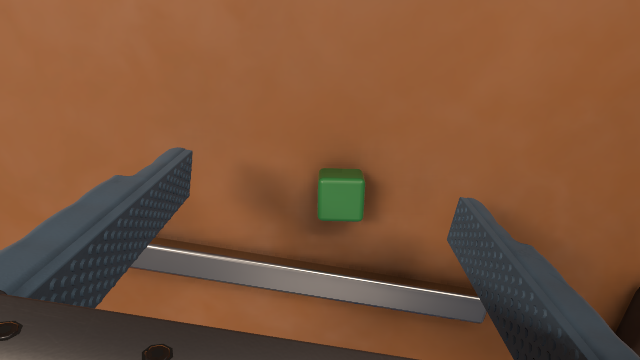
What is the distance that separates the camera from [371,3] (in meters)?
0.22

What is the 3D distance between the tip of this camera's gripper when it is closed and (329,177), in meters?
0.03

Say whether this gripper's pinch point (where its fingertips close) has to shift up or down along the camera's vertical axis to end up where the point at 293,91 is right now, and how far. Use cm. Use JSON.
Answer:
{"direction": "up", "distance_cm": 5.7}

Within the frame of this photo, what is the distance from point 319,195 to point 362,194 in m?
0.02

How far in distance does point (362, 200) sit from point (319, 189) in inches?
0.97

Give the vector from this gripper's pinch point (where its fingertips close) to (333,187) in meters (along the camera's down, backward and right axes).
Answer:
(-0.004, -0.025, 0.006)

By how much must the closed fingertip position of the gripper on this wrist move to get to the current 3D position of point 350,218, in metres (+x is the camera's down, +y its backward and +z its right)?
(0.014, -0.030, 0.015)

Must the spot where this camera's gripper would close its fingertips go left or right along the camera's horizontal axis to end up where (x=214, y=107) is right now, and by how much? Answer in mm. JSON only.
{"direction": "left", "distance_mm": 61}

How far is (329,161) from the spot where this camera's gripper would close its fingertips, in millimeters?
47

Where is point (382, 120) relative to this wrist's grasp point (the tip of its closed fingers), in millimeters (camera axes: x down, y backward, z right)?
(-42, -34, 34)

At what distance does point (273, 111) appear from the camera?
24.2 centimetres

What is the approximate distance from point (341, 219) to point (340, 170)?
1.12 inches

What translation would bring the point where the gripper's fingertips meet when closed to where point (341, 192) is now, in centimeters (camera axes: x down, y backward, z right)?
(-0.1, -2.5, 1.0)

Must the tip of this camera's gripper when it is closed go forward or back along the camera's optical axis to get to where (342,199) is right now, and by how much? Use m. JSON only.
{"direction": "forward", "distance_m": 0.027}

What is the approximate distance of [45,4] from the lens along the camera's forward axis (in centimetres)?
22.5

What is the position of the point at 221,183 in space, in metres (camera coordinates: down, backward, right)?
(0.002, -0.256, -0.059)

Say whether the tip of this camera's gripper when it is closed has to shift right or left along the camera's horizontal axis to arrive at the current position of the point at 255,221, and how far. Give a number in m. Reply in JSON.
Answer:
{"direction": "left", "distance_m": 0.042}

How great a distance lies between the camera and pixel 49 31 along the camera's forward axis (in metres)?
0.23

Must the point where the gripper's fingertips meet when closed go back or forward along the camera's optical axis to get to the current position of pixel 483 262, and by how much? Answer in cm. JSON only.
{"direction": "back", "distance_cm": 4.1}

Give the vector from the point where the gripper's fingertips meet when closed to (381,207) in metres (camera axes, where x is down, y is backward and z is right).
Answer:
(0.009, -0.052, 0.036)
